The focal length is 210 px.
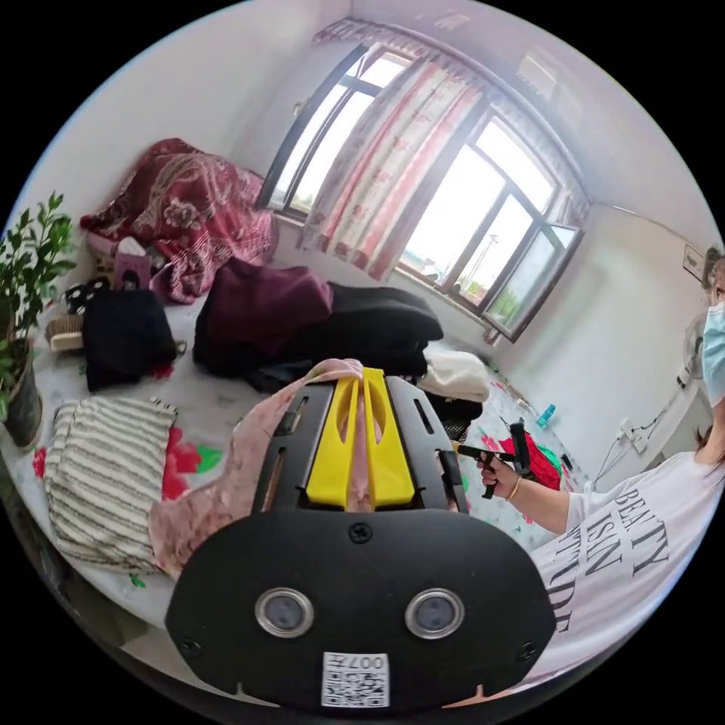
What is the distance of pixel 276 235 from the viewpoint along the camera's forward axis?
1.440m

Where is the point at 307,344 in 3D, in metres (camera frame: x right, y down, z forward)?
(-0.154, -0.066, 0.560)

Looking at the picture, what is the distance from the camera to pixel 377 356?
614 millimetres

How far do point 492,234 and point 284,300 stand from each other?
8.383ft

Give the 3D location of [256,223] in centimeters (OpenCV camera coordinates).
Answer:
(-72.0, -96.5, 111.0)

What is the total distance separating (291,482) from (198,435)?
0.520 m

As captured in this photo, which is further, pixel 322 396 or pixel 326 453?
pixel 322 396

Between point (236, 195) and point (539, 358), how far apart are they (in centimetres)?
302.2

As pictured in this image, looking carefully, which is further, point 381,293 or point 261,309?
point 381,293

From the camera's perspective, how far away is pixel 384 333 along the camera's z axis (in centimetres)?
57.3

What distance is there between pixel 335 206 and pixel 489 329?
81.61 inches

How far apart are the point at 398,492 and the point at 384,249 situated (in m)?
1.890

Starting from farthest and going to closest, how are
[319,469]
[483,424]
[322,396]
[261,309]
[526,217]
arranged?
[526,217] → [483,424] → [261,309] → [322,396] → [319,469]

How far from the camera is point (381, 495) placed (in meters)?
0.062

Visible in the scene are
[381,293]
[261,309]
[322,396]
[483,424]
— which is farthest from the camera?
[483,424]

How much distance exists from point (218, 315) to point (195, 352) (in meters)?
0.171

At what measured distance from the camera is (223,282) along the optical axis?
48.2 centimetres

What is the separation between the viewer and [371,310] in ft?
1.809

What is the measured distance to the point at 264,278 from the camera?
0.531 m

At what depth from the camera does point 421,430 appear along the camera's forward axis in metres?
0.084

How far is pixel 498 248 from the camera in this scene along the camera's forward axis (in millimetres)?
1984

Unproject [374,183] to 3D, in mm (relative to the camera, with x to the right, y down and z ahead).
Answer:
(81, -1453, 1286)

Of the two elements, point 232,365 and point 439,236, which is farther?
point 439,236
